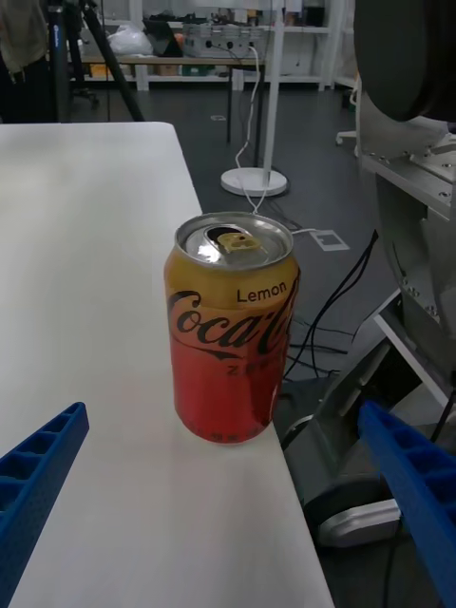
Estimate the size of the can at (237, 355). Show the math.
Actual span ≈ 12.8 cm
Edge pixels: (227, 213), (243, 439)
Apparent span = √((243 − 227)² + (439 − 213)²) = 227 px
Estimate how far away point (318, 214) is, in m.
2.237
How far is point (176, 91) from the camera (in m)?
5.040
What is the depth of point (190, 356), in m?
0.181
